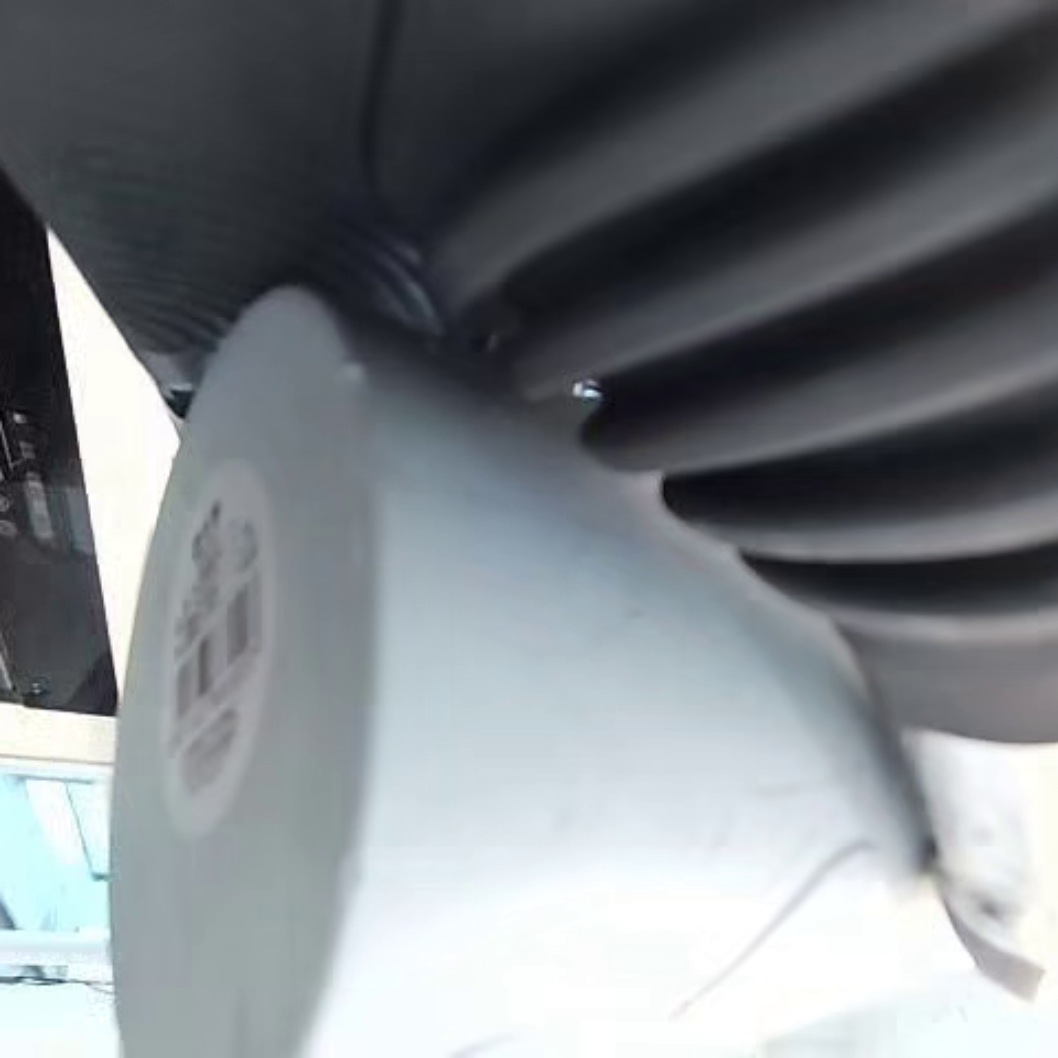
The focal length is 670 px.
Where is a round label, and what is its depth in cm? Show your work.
Location: (221, 600)
Edges: (200, 837), (239, 462)
Size in pixels = √((239 − 200)² + (837 − 462)²) = 377 px
Actual size ≈ 4.1 cm
Distance from the camera = focal length × actual size / size in pixels = 670 × 4.1 / 377 = 7.3 cm
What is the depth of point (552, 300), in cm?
6.3
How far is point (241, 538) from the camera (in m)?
0.074
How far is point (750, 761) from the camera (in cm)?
6.9
